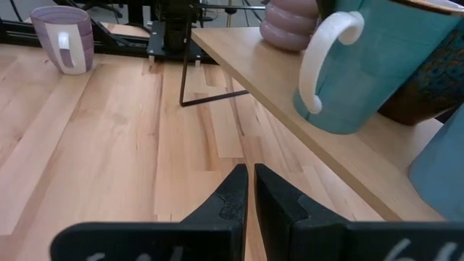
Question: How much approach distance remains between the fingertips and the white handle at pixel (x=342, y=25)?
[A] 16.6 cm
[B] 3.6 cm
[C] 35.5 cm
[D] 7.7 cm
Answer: D

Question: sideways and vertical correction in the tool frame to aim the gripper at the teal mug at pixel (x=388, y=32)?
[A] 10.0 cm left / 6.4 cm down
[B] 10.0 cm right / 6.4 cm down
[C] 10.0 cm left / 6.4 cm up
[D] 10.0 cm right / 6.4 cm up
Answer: D

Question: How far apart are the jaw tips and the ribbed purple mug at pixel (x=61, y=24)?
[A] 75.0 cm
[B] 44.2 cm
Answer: B

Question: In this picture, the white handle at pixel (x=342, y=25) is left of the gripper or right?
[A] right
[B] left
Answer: A

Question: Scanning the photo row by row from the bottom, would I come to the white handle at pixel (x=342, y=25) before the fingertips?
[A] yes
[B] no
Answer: B

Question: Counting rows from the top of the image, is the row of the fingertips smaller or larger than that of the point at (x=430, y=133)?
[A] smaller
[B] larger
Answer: B

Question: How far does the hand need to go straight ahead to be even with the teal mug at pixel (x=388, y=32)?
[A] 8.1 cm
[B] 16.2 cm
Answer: A

